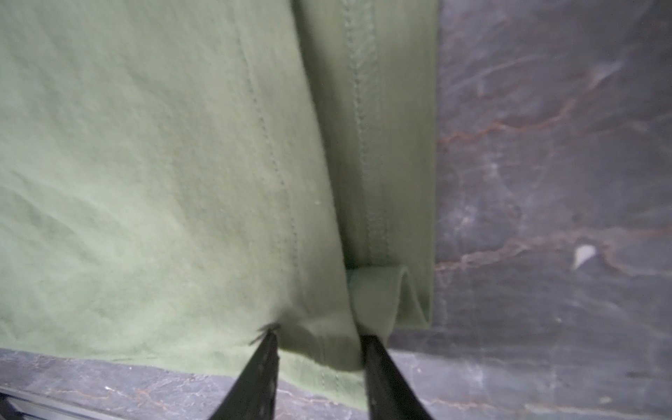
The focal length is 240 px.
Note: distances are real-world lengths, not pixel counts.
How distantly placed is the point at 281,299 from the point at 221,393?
102 mm

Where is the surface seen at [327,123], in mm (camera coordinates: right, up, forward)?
(1, 23, 67)

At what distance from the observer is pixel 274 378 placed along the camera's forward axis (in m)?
0.084

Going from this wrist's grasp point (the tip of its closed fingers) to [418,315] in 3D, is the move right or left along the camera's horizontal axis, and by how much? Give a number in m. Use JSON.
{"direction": "right", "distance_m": 0.034}

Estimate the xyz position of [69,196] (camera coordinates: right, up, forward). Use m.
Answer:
(-0.095, 0.005, 0.088)

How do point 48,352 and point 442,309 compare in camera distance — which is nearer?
point 442,309

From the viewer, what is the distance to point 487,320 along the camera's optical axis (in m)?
0.083

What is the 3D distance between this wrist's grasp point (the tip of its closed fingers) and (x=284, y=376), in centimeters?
3.6

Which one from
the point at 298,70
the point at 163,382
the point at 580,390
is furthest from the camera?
the point at 163,382

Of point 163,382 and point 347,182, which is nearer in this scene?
point 347,182

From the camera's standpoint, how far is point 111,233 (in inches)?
3.62

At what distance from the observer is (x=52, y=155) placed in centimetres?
8.2

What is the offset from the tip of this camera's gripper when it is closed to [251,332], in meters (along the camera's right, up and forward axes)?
(-0.030, 0.001, 0.007)

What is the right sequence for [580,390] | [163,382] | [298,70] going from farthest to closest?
[163,382]
[580,390]
[298,70]

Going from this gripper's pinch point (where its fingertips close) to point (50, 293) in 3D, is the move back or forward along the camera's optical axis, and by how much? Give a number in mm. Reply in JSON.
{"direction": "forward", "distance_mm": 31}

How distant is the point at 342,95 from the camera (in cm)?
6.4

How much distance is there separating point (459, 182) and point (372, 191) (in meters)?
0.025

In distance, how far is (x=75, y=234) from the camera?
9.7 cm

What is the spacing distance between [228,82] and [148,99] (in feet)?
0.086

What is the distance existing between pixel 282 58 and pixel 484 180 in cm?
6.3

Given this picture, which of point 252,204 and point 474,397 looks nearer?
point 252,204

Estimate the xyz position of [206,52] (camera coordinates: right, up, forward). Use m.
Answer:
(-0.032, 0.040, 0.063)

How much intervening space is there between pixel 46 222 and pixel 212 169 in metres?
0.086

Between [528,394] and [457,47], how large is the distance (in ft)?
0.392

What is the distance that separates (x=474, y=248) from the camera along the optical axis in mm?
74

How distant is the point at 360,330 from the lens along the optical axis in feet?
0.267

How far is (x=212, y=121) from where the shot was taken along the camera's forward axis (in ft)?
0.228
